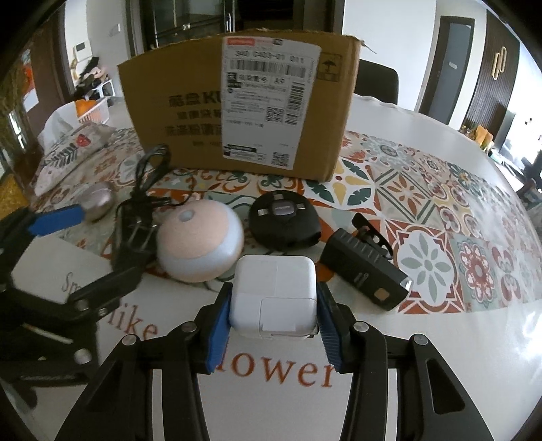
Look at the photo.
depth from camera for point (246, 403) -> Around 10.1 cm
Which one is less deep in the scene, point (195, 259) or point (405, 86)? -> Point (195, 259)
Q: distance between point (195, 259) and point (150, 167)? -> Around 19.5 cm
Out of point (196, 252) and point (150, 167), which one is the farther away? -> Point (150, 167)
